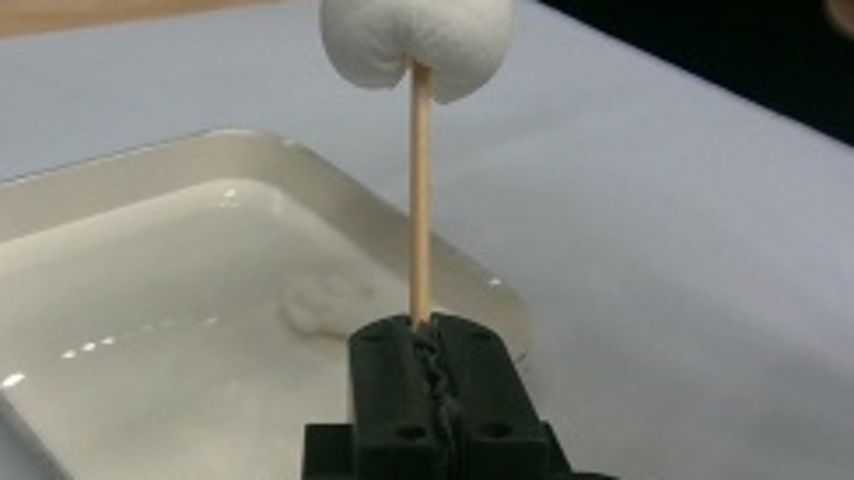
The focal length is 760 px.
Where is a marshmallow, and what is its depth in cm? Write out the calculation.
Location: (425, 12)
Edge pixels: (323, 21), (509, 21)
Apparent size = 509 - 323 = 186 px
Physical size: about 3.0 cm
Depth = focal length * physical size / apparent size = 760 * 3.0 / 186 = 12.3 cm
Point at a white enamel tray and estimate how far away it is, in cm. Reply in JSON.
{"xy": [148, 282], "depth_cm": 24.2}
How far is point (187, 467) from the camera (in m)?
0.193
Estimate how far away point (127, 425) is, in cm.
20.0
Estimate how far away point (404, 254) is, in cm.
26.4
